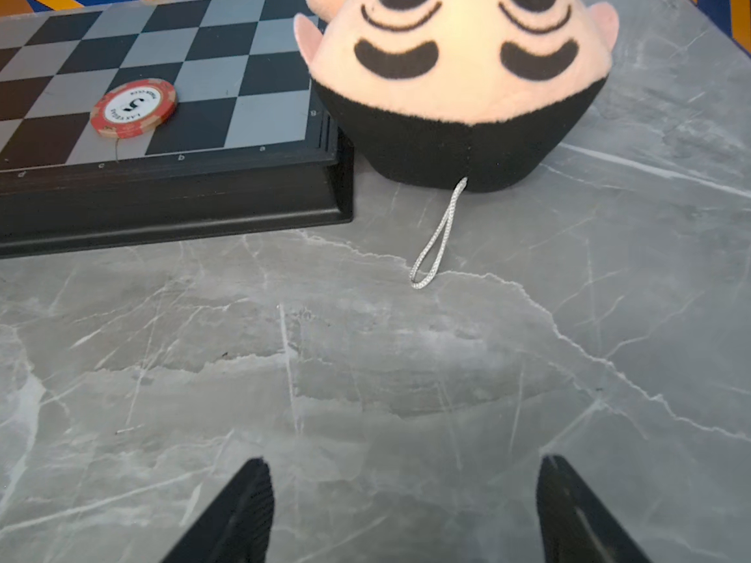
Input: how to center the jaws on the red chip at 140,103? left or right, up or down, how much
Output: 126 mm left; 42 mm up
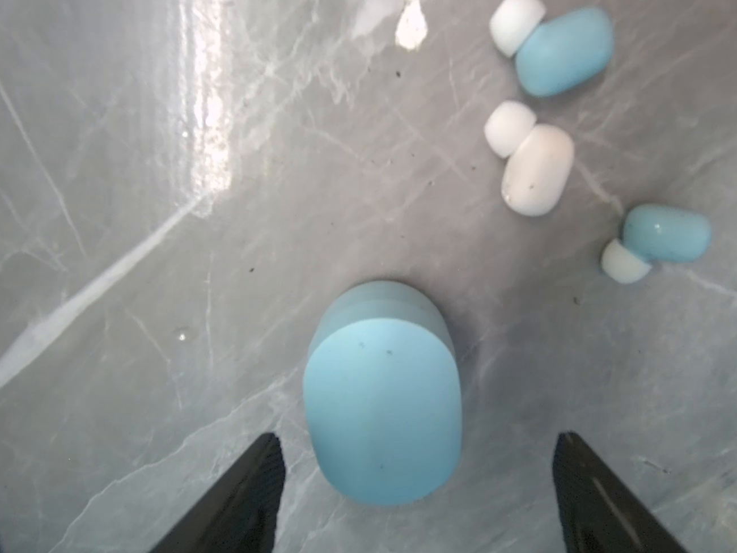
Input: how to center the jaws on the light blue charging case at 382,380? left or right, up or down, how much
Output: 8 mm left; 14 mm up
